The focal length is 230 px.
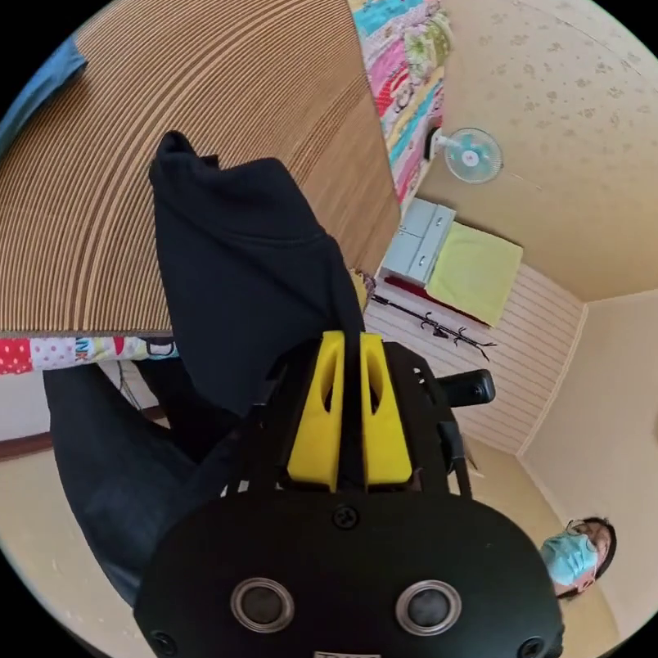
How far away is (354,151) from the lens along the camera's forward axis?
61.0 cm

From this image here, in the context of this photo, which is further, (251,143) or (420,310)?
(420,310)

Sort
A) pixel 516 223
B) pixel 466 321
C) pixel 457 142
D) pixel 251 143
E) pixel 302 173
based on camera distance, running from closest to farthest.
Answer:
pixel 251 143 → pixel 302 173 → pixel 457 142 → pixel 516 223 → pixel 466 321

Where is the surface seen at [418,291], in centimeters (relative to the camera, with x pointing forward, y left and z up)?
(257.0, -105.3, 45.0)

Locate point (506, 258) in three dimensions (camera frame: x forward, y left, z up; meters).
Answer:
(2.054, -1.987, 0.839)

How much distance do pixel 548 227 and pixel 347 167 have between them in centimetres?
216.6

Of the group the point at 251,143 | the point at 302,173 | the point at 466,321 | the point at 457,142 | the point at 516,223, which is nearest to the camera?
the point at 251,143

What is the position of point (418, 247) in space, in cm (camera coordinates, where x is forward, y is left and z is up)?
(225.4, -94.0, 88.2)

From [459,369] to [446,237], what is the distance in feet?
5.219

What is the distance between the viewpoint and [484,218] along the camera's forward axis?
1.977 metres

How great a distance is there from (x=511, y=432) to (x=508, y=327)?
1485mm

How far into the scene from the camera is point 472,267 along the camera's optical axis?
220.5cm

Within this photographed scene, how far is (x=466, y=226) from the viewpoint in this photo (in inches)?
86.59

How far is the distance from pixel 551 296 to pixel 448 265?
5.305 feet

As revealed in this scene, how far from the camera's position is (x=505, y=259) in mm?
2058

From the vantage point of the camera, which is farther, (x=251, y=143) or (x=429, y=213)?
(x=429, y=213)

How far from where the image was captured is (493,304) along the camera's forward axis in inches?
84.42

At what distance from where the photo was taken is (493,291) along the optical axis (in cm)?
213.7

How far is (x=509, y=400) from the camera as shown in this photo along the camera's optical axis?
2348 mm

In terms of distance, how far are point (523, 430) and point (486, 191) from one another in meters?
3.052

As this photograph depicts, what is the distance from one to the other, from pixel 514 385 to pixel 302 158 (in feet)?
10.824

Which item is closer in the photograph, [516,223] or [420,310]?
[516,223]

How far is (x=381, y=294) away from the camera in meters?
2.801
